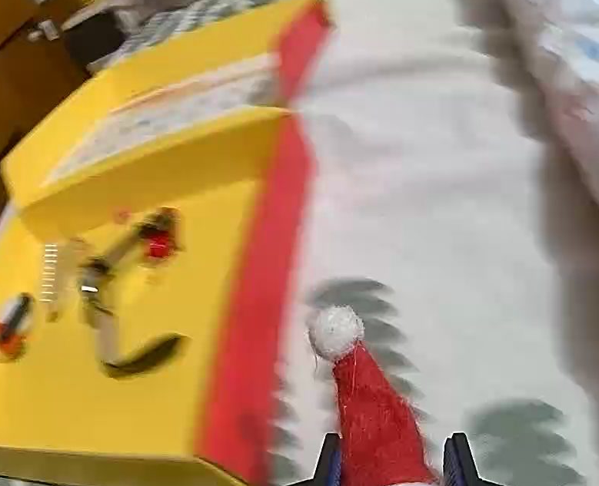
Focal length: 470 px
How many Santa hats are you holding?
Just one.
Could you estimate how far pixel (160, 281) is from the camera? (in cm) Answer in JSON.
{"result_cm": 34.0}
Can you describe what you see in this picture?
A gripper holds a small red Santa hat over a white cloth printed with green trees, beside an open yellow box with red sides that has a few small items in it.
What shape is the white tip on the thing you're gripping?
It is round, like a small fluffy ball.
